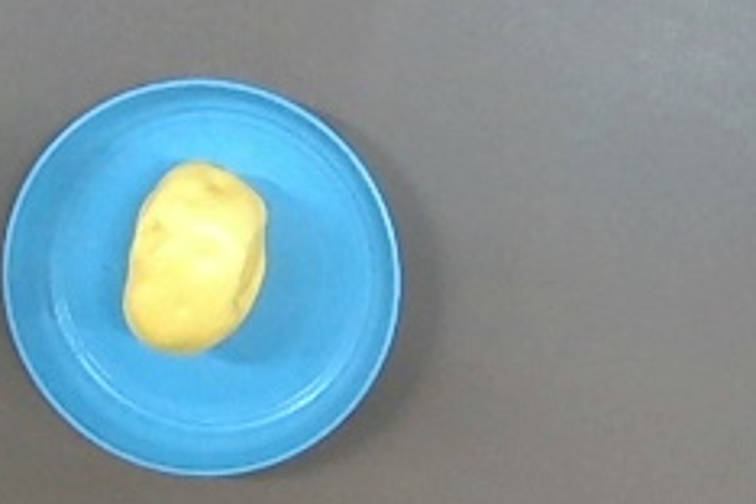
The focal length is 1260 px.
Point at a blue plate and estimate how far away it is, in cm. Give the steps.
Location: (231, 408)
Opposite edges: (4, 277), (399, 277)
Size in pixels = 399 - 4 = 395 px
Real size ≈ 19.6 cm
Depth = focal length × real size / size in pixels = 1260 × 19.6 / 395 = 62.5 cm
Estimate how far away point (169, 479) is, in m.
0.651
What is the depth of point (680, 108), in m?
0.629
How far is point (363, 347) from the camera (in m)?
0.624
